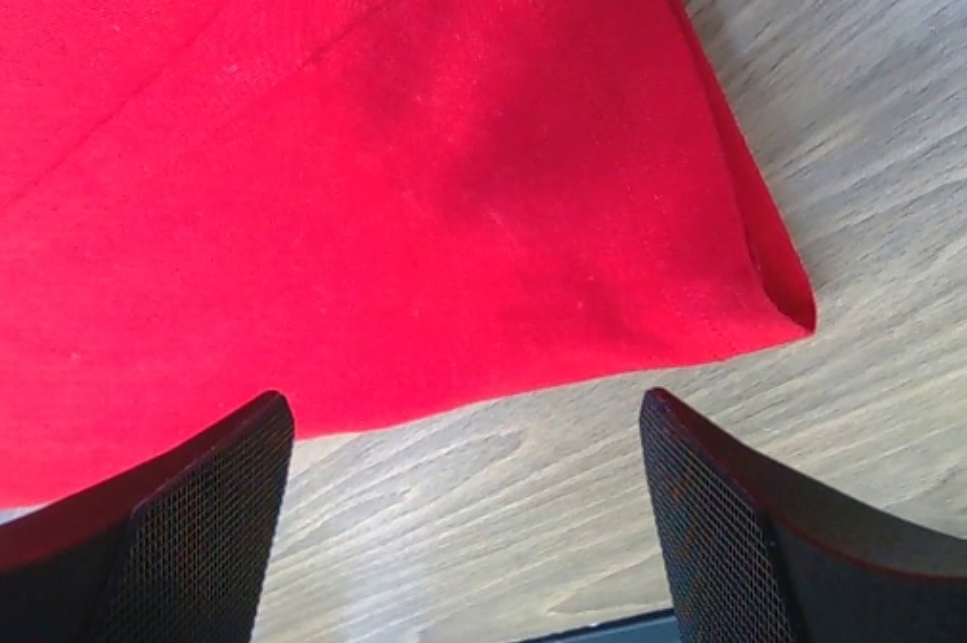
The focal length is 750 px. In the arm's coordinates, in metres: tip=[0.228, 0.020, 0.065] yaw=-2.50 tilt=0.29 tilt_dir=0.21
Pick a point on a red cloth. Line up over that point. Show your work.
Red cloth: pixel (357, 129)
Spot straight below the gripper: (519, 249)
Error right in the picture ≈ -0.039 m
Error up in the picture ≈ 0.028 m
Picture right, in the arm's axes = (cos(yaw), sin(yaw)) = (cos(-2.50), sin(-2.50)) = (-0.801, -0.598)
Picture up, in the arm's axes = (-sin(yaw), cos(yaw)) = (0.598, -0.801)
Move = error right × picture right + error up × picture up = -0.039 × (-0.801, -0.598) + 0.028 × (0.598, -0.801) = (0.048, 0.001) m
Target = tip + move = (0.228, 0.020) + (0.048, 0.001) = (0.276, 0.021) m
Distance to move = √(0.048² + 0.001²) = 0.048 m
Lined up before the move (within 0.02 m)? 0.048 ≥ 0.02, so no
